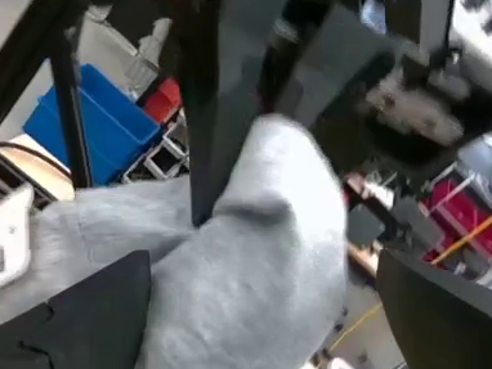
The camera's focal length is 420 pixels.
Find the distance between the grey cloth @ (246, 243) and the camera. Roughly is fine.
approximately 103 millimeters
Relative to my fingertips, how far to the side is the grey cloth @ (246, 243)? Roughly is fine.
left: 5 millimeters
